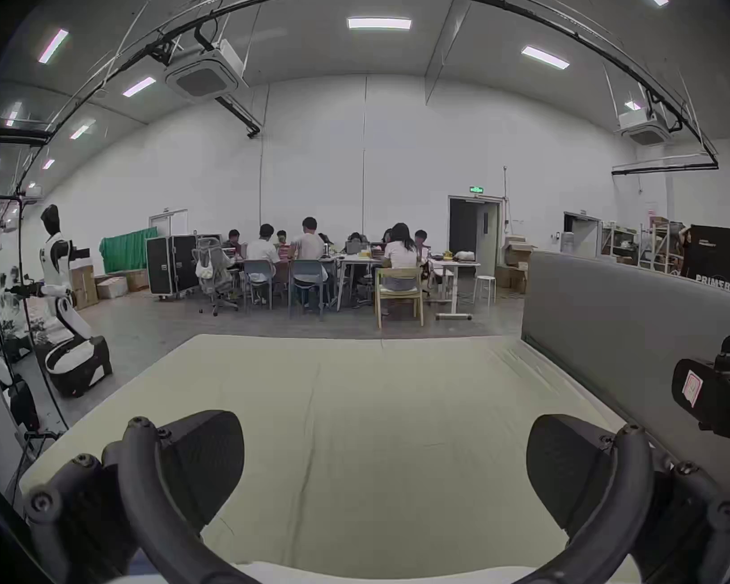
**How far away does the spot at [567, 102] sit from the point where this was shot?
a) 4.5 meters b) 7.8 meters**
a) 4.5 meters

**How far back from the lens is the spot at [551, 209]?
a) 5.8 meters b) 3.1 meters**
a) 5.8 meters

**The spot at [234, 264] is how far from the camera?
a) 3.8 meters b) 1.3 meters c) 2.2 meters d) 6.5 meters**
a) 3.8 meters

